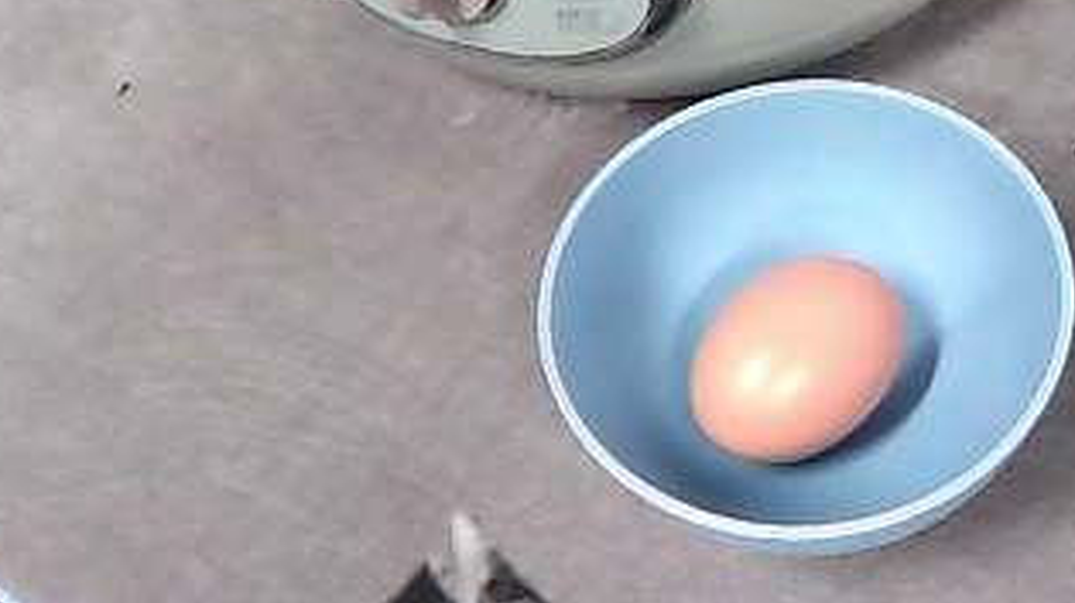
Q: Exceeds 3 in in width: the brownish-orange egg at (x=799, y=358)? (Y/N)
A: N.
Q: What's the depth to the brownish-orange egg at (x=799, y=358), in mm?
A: Approximately 363 mm.
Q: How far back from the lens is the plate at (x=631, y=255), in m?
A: Approximately 0.391 m.
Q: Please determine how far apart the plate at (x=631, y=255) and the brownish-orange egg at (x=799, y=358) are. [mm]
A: Approximately 52 mm.
